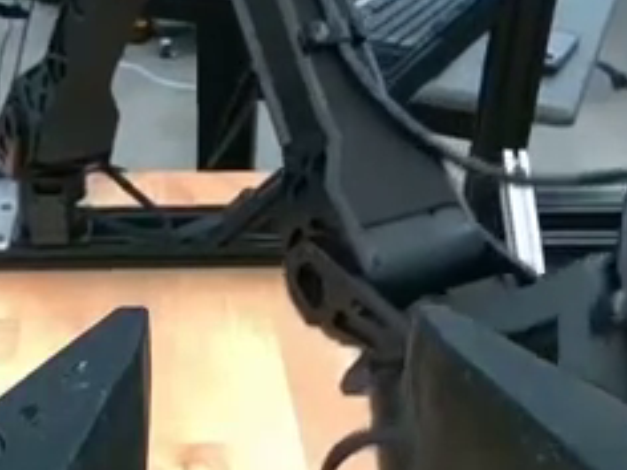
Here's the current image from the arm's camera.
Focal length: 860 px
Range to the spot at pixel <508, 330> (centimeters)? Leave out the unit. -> 28.6
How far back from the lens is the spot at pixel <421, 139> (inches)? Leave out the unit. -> 14.4
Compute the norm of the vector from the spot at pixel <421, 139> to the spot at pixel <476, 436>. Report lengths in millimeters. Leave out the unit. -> 286
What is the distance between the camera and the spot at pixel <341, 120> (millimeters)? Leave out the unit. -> 355
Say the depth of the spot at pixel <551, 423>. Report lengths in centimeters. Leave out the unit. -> 7.6
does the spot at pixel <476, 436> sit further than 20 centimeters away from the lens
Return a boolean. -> False
